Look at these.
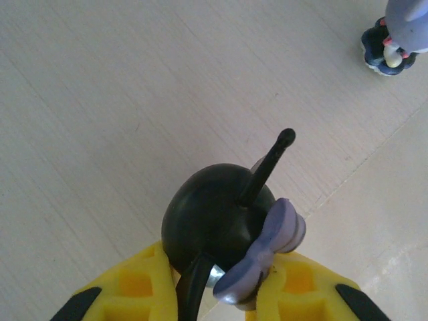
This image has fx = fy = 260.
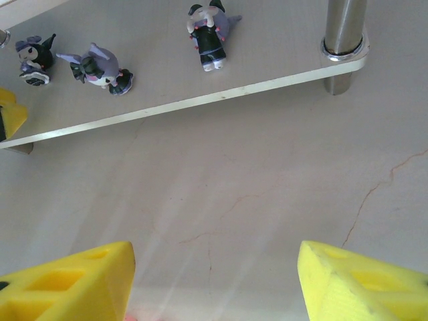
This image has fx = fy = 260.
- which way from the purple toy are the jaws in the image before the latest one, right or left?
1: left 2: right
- 1: left
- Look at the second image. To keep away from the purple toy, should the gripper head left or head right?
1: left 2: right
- 2: right
